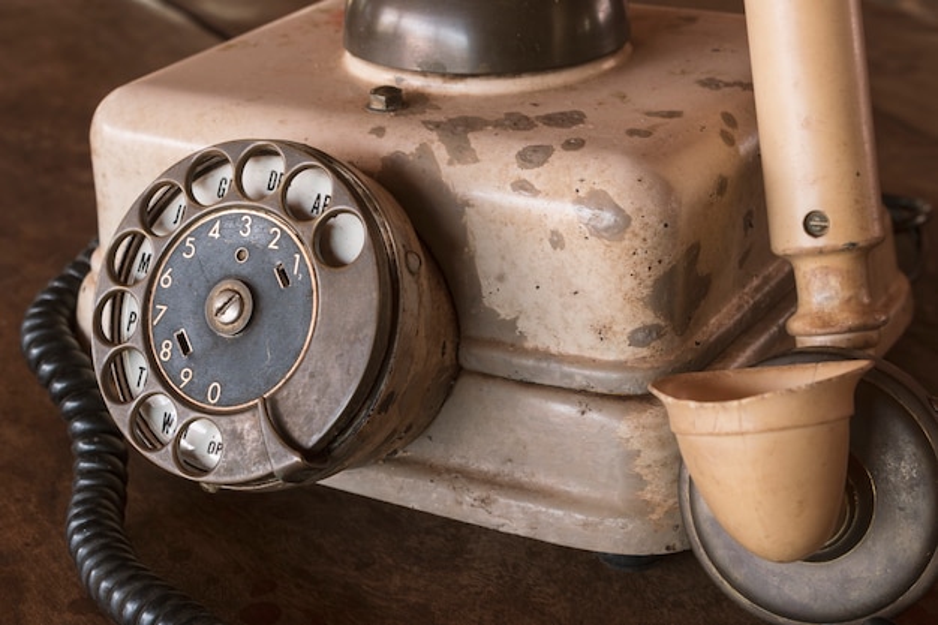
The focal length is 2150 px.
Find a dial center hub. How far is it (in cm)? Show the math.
Location: (228, 308)
Endpoints: (222, 334), (235, 281)
Apparent size = sqrt((235 - 222)^2 + (334 - 281)^2) = 55 px
True size: about 1.3 cm
Depth = focal length * true size / apparent size = 2150 * 1.3 / 55 = 50.8 cm
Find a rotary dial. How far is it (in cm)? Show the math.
Location: (268, 318)
Endpoints: (98, 282), (451, 357)
Apparent size = sqrt((451 - 98)^2 + (357 - 282)^2) = 361 px
True size: about 8.5 cm
Depth = focal length * true size / apparent size = 2150 * 8.5 / 361 = 50.6 cm
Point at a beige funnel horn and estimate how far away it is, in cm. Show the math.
Location: (767, 448)
Endpoints: (730, 370), (815, 550)
Apparent size = sqrt((815 - 730)^2 + (550 - 370)^2) = 199 px
True size: about 4.2 cm
Depth = focal length * true size / apparent size = 2150 * 4.2 / 199 = 45.4 cm
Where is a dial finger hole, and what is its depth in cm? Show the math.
Location: (309, 192)
Endpoints: (295, 218), (321, 168)
Apparent size = sqrt((321 - 295)^2 + (218 - 168)^2) = 56 px
True size: about 1.3 cm
Depth = focal length * true size / apparent size = 2150 * 1.3 / 56 = 49.9 cm
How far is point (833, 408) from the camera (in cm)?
44.8
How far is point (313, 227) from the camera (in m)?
0.506
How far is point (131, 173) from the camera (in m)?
0.566
